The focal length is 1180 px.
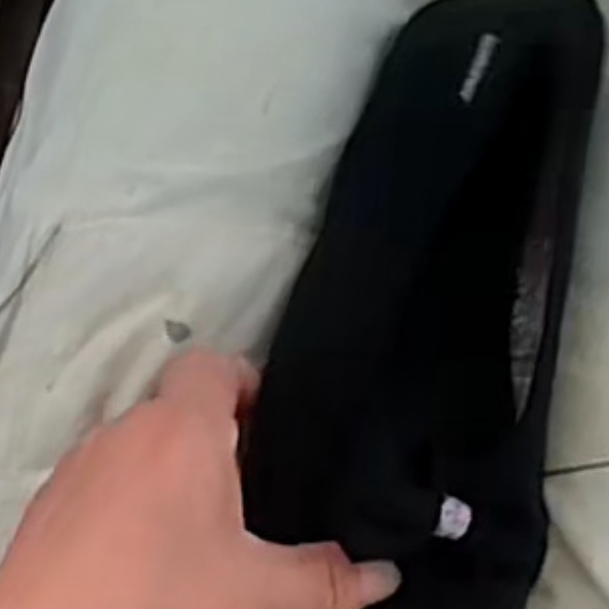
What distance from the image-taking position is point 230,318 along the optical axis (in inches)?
15.99

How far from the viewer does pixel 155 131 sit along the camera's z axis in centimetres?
39.5

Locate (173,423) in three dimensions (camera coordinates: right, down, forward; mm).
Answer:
(-38, 35, 345)

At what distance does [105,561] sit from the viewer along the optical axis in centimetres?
31.1

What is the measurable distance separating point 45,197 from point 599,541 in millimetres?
225

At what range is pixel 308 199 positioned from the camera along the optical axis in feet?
1.385

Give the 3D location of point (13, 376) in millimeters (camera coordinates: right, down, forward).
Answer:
(-104, 26, 417)

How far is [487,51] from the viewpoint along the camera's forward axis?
15.56 inches

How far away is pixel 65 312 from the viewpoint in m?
0.408

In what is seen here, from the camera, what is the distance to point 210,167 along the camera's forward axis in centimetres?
40.2

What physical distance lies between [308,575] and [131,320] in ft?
0.363

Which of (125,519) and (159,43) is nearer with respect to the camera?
(125,519)

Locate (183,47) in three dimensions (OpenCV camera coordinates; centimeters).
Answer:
(-4.0, -8.5, 38.8)

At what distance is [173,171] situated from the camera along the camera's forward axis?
40.0 cm

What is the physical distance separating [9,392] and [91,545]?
0.119m

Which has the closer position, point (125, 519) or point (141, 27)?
point (125, 519)

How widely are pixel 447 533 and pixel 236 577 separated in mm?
69

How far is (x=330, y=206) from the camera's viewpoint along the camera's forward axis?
0.417m

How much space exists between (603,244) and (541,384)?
5.4 centimetres

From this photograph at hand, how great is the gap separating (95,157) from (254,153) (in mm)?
55
